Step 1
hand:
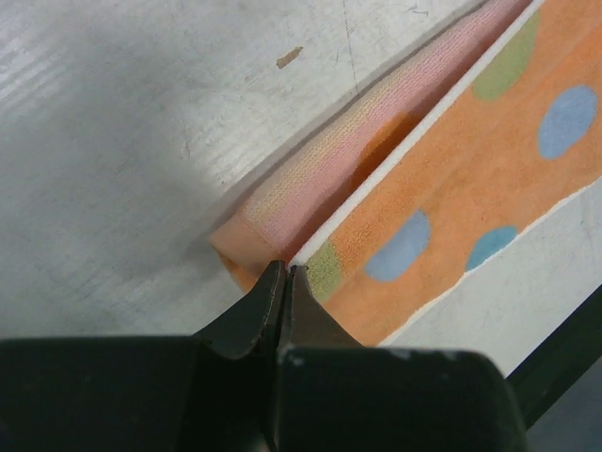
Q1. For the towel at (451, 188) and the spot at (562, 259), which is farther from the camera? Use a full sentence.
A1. As for the towel at (451, 188) and the spot at (562, 259), the farther away is the spot at (562, 259).

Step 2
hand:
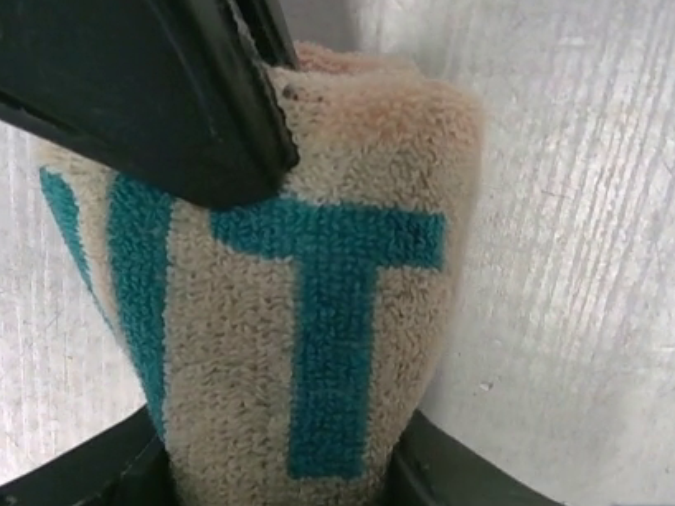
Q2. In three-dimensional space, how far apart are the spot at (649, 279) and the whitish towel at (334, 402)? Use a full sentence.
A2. The direct distance between the spot at (649, 279) and the whitish towel at (334, 402) works out to 0.080m.

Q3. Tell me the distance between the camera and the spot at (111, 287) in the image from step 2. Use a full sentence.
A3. The range from the camera to the spot at (111, 287) in the image from step 2 is 0.092m.

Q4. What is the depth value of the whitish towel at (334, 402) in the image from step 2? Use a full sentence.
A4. Seen from the camera, the whitish towel at (334, 402) in the image from step 2 lies at a depth of 0.091m.

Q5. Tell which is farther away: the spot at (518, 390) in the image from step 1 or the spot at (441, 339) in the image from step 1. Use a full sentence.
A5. Depth comparison of the spot at (518, 390) in the image from step 1 and the spot at (441, 339) in the image from step 1: the farther is the spot at (518, 390) in the image from step 1.

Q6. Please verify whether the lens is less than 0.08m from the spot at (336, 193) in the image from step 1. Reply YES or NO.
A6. NO.

